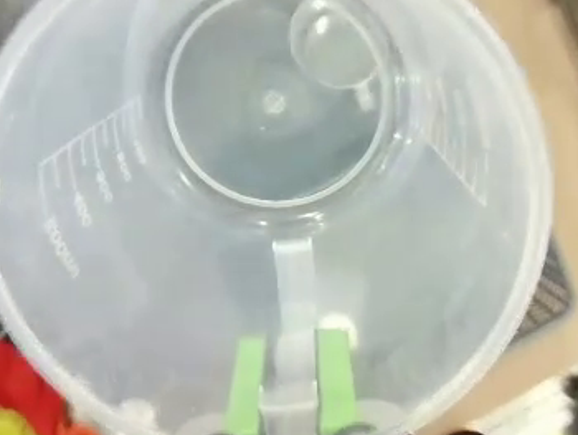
Compute the depth of point (60, 415) in camera coordinates.
A. 231.9 centimetres B. 149.0 centimetres C. 95.7 centimetres
Answer: B
what's the real distance point (542, 105) to point (567, 215)
A. 28.1 centimetres B. 13.2 centimetres C. 59.9 centimetres D. 127.6 centimetres
Answer: B
I need to know if point (542, 105) is closer than 27 centimetres to the camera.
A. No B. Yes
Answer: A
How far does point (81, 422) lie from the point of view of this shot?
A. 153.9 centimetres B. 96.6 centimetres C. 245.0 centimetres
Answer: A
